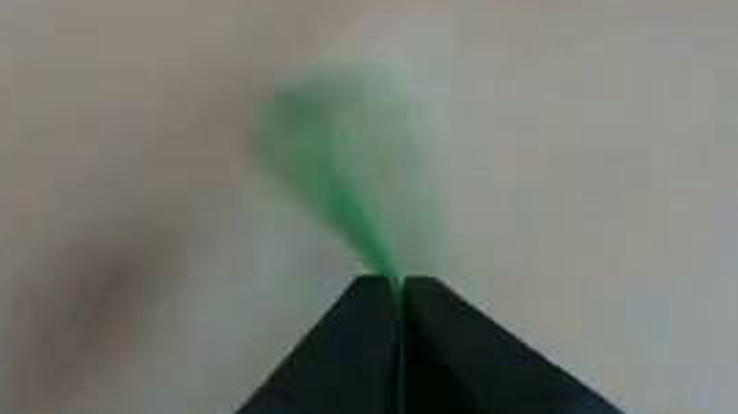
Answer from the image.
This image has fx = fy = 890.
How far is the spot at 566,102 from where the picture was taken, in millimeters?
about 144 mm
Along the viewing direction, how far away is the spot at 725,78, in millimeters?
about 157 mm
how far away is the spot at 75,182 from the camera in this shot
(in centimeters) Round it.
about 11 cm
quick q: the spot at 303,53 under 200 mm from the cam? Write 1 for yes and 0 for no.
1
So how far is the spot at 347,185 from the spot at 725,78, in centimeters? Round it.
about 7 cm
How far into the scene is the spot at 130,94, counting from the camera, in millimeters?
about 122 mm
